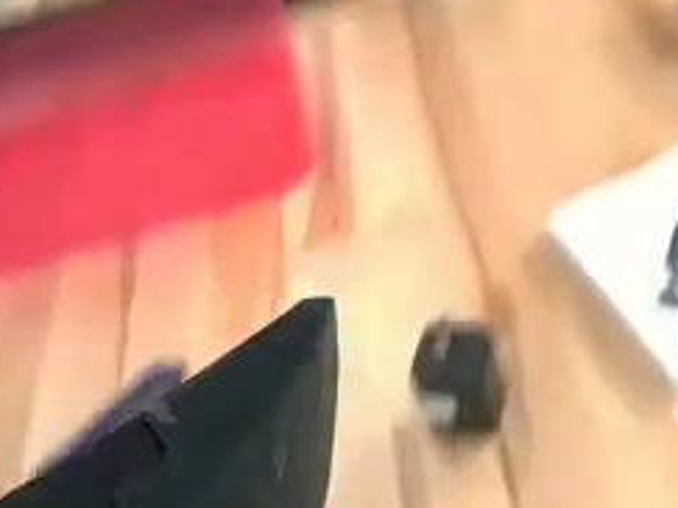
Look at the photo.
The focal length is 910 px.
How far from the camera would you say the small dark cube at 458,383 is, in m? Approximately 0.366 meters.
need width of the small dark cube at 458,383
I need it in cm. Approximately 3.5 centimeters.
